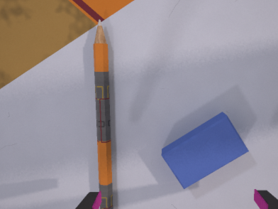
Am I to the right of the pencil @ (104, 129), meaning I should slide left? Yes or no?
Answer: Yes
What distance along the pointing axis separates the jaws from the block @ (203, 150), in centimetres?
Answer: ~1.4 centimetres
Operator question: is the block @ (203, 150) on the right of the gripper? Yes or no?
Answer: Yes
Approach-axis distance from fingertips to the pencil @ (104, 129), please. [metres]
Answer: ~0.022 metres
